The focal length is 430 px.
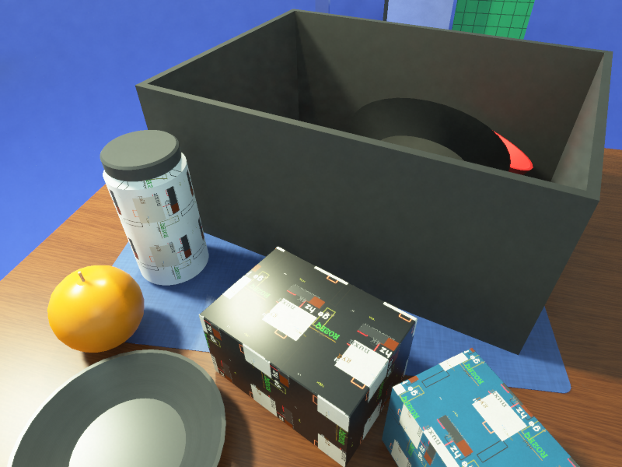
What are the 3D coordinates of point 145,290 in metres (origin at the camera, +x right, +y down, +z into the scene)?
(-0.171, 0.059, 0.448)

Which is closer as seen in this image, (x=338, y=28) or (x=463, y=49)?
(x=463, y=49)

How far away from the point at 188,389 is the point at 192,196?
17.4 centimetres

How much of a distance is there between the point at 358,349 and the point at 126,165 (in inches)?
9.34

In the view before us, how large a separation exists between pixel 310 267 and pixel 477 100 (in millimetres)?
354

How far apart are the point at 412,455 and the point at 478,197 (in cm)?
18.1

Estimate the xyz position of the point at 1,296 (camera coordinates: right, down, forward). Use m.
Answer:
(-0.317, 0.065, 0.446)

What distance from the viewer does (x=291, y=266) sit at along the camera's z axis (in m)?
0.361

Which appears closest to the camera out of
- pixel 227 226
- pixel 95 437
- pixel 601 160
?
pixel 601 160

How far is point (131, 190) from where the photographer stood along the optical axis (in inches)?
14.44

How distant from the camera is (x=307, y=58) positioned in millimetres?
643

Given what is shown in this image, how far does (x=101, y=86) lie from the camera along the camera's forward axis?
256.6cm

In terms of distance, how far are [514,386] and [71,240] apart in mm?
487

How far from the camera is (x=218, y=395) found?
1.099ft

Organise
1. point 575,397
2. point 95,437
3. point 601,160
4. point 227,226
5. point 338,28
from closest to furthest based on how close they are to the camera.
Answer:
point 601,160, point 95,437, point 575,397, point 227,226, point 338,28

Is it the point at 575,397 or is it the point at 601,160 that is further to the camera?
the point at 575,397

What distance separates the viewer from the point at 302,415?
310 millimetres

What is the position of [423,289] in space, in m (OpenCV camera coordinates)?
(0.101, 0.050, 0.393)

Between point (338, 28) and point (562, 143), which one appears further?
point (338, 28)

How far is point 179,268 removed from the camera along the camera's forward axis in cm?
43.5

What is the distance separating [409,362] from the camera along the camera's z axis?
38.0 cm

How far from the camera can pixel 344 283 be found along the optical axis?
34.6 cm

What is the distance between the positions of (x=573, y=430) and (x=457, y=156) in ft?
0.810
